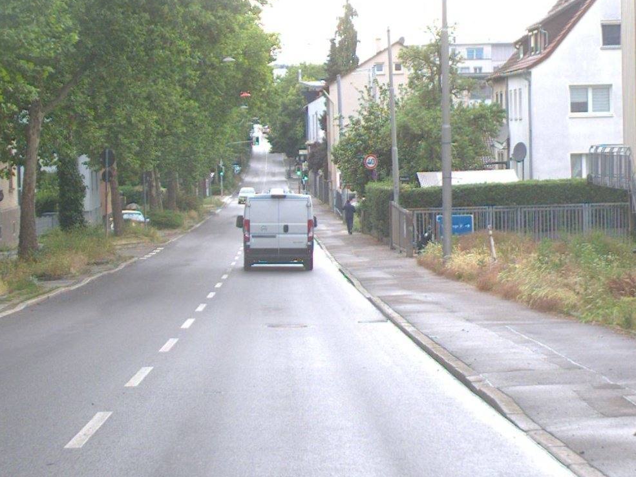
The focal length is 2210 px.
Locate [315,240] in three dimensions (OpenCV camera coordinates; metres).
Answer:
(-0.08, 0.05, 63.38)

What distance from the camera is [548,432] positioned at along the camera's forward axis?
16.4 m

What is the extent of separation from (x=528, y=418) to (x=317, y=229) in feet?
150

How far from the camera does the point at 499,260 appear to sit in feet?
167

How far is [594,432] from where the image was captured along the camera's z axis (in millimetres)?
15971

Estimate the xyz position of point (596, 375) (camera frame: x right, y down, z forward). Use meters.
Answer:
(2.61, 1.28, 20.77)

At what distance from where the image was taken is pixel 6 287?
138 feet

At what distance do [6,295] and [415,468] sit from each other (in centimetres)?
2833

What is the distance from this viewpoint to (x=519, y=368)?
2216 centimetres

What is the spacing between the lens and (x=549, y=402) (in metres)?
18.5

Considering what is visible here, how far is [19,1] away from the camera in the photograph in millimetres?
41623

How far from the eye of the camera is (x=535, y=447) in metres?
15.4

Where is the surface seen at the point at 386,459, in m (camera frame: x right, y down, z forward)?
(0.45, 1.46, 14.66)

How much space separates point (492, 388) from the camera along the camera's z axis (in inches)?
806
